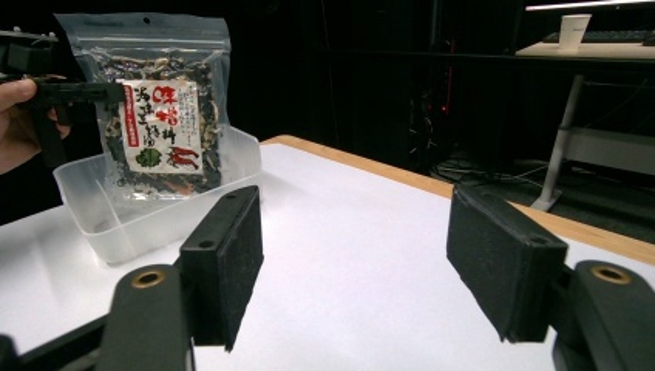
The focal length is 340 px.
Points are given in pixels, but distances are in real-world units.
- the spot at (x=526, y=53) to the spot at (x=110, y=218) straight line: 1.23 m
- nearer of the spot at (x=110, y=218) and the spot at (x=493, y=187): The spot at (x=110, y=218)
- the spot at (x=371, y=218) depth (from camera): 0.43 m
